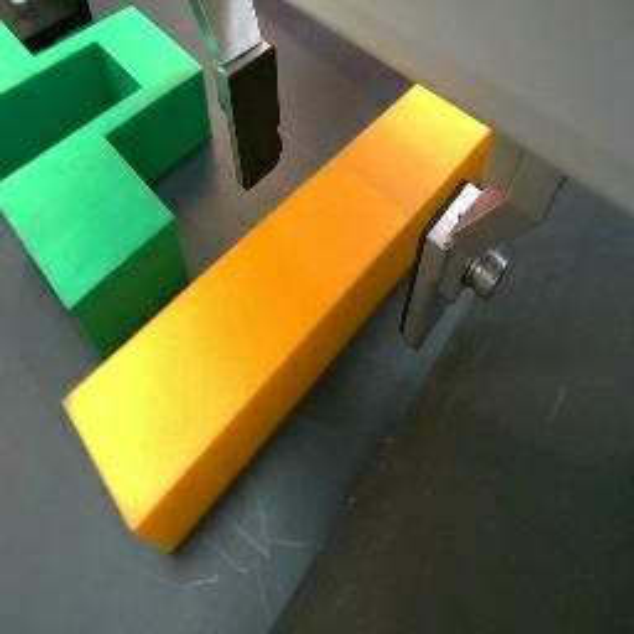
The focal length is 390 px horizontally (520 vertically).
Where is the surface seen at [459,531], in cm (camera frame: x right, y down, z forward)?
(3.8, 4.1, 9.8)

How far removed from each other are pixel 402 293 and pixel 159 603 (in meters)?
0.130

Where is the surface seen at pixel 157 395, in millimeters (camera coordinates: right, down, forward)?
(-45, 17, 112)

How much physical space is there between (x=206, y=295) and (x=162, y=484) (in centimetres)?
4.6

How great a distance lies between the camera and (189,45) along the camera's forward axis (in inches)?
9.73

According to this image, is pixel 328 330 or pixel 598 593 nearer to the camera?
pixel 598 593

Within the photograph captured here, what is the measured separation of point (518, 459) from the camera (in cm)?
10.2

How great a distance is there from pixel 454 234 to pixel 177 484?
8.9cm

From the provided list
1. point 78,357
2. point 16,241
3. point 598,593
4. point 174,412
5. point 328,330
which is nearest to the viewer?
point 598,593

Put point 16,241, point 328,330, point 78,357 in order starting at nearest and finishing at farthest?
point 328,330, point 78,357, point 16,241

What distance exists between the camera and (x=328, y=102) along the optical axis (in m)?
0.229

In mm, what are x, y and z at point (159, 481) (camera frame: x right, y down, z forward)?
(-40, 33, 103)

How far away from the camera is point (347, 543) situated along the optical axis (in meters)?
0.117

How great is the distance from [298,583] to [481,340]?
91 millimetres

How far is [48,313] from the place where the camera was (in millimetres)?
163

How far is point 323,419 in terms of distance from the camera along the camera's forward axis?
0.150 m

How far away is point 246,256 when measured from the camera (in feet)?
0.440

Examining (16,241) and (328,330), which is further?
(16,241)

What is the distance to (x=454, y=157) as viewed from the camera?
160 mm

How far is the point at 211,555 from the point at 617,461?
117 mm

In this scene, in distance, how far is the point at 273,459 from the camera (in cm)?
14.3

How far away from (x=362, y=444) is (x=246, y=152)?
96 mm

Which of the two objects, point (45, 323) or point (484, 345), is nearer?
point (484, 345)
